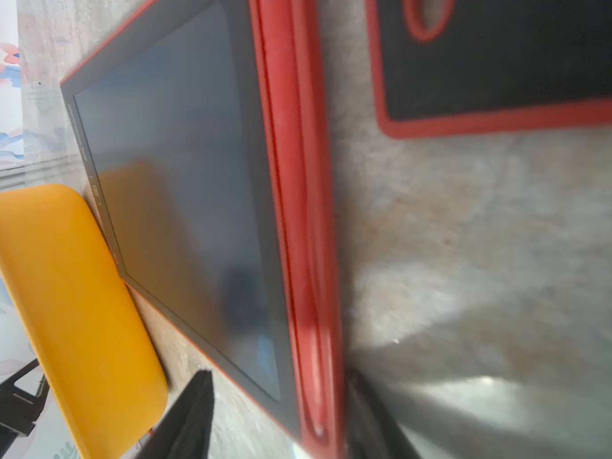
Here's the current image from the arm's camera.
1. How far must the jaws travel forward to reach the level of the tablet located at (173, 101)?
About 5.0 centimetres along the axis.
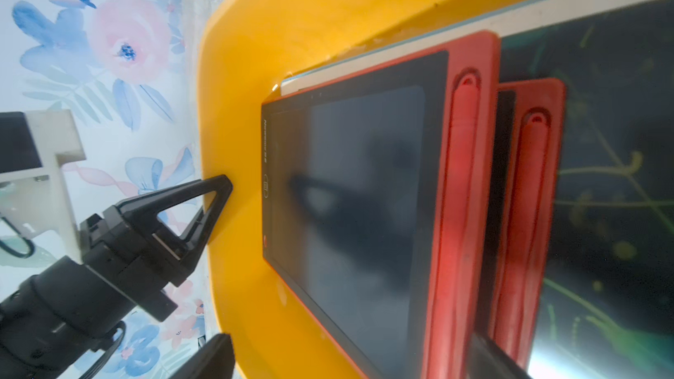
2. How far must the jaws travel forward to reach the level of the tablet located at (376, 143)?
About 6.4 centimetres along the axis.
